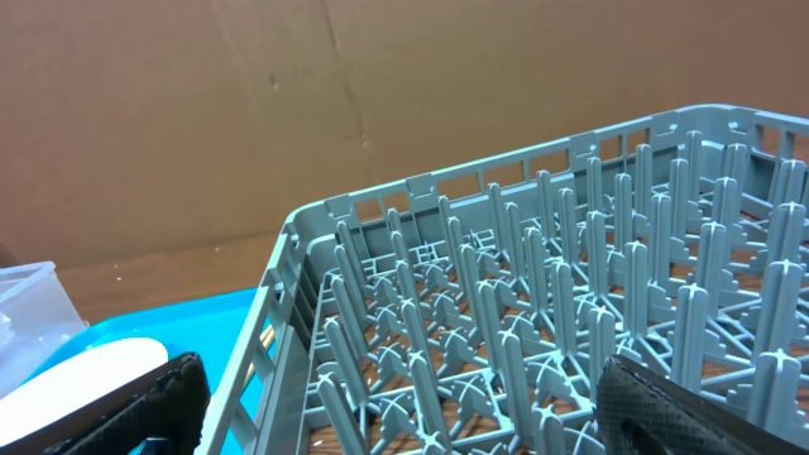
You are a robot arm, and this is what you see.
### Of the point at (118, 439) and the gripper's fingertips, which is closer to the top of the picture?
The gripper's fingertips.

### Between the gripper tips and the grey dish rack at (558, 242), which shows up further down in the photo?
The gripper tips.

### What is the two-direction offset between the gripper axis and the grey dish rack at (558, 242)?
0.164m right, 0.124m down.

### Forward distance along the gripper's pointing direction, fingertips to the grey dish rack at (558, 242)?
0.317m.

